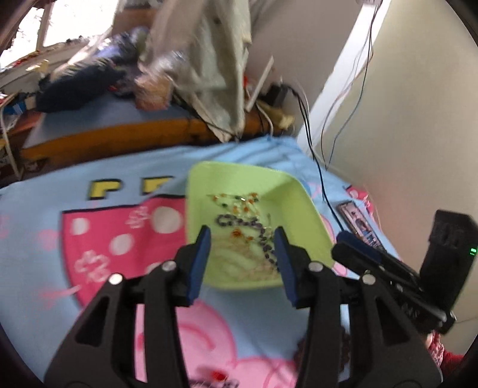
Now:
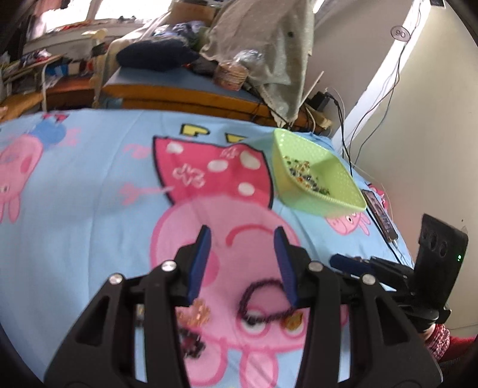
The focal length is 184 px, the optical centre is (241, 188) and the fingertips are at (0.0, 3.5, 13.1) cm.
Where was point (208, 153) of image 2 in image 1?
[114, 223]
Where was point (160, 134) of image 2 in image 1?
[67, 206]
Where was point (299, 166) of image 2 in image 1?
[241, 205]
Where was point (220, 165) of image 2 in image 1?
[125, 241]
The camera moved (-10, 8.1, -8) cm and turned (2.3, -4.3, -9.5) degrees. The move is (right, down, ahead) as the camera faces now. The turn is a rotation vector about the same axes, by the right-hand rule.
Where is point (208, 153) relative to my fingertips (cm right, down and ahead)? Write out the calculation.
Same point in image 1: (114, 223)
Lens distortion: too large to triangulate
Estimated depth: about 27.8 cm
Right of the camera: about -5.2 cm
Down from the camera: about -5.4 cm
From the fingertips = (right, down, depth) - fingertips = (-5.2, -5.4, 27.8) - (0.0, 3.5, 13.1) = (-5.2, -8.9, 14.7) cm
Between the fingers? no
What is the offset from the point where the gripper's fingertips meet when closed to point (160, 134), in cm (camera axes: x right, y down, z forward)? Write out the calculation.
Same point in image 1: (67, 206)
Lens distortion: too large to triangulate
Estimated depth: about 26.8 cm
Right of the camera: about -13.1 cm
Down from the camera: about -8.8 cm
From the fingertips = (right, down, depth) - fingertips = (-13.1, -8.8, 26.8) - (0.0, 3.5, 13.1) = (-13.1, -12.3, 13.7) cm
Between the fingers? no
